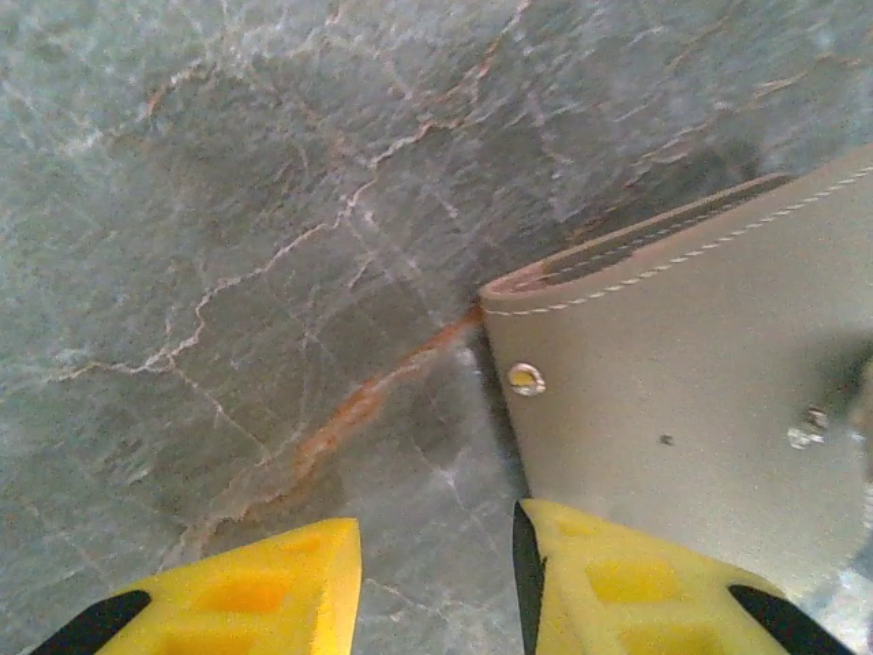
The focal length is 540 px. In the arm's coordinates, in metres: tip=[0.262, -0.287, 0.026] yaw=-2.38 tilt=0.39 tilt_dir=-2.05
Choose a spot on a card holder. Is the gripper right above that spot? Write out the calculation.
Card holder: pixel (682, 382)
Where the gripper would land: (412, 485)
Error right in the image ≈ 0.045 m
Error up in the image ≈ 0.022 m
Image right, in the arm's axes = (cos(yaw), sin(yaw)) = (cos(-2.38), sin(-2.38)) = (-0.724, -0.690)
Image up, in the arm's axes = (-sin(yaw), cos(yaw)) = (0.690, -0.724)
Move = error right * image right + error up * image up = 0.045 * (-0.724, -0.690) + 0.022 * (0.690, -0.724) = (-0.017, -0.047) m
New position = tip + move = (0.262, -0.287) + (-0.017, -0.047) = (0.245, -0.334) m
Length of the move = sqrt((-0.017)^2 + (-0.047)^2) = 0.050 m
Lined up (within 0.02 m)? 0.050 >= 0.02, so no
